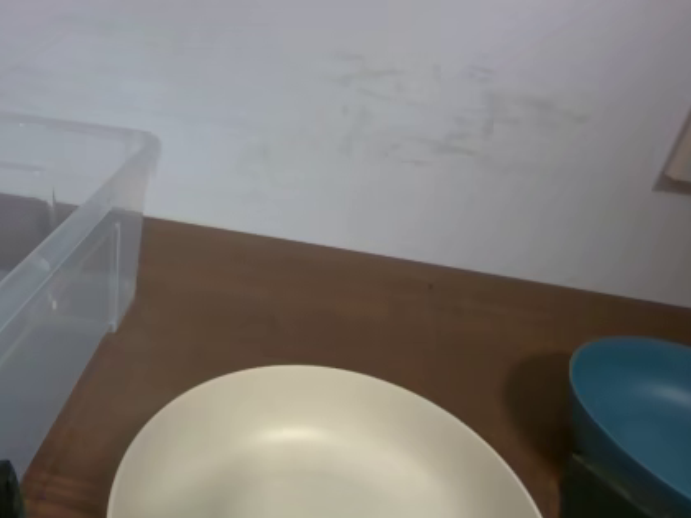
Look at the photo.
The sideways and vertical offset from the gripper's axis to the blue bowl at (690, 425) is 310 millimetres right and 185 millimetres down.
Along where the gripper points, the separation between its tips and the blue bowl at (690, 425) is 253 millimetres.
